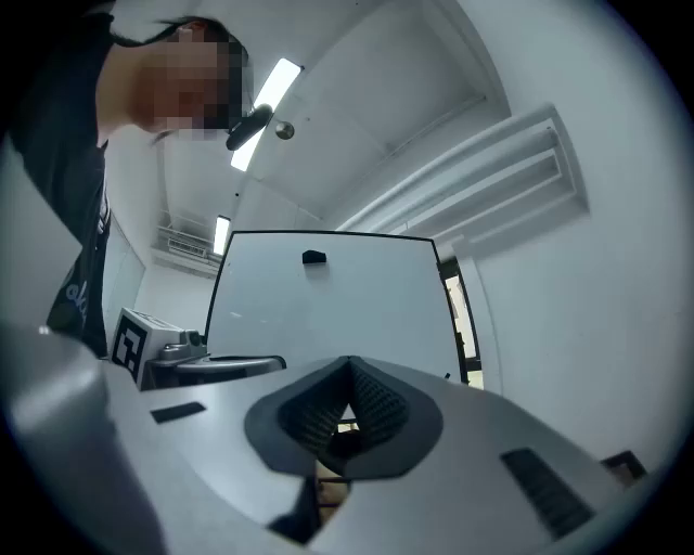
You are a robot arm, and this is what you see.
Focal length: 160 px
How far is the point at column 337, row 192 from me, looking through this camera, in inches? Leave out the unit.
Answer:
94.7
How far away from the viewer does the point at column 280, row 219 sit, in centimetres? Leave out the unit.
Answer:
288.7
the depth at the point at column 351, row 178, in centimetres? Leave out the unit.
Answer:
218.7
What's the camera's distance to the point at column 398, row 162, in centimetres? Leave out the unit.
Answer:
169.1
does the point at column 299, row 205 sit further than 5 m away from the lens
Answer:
no
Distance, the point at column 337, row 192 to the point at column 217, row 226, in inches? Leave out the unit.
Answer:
83.0
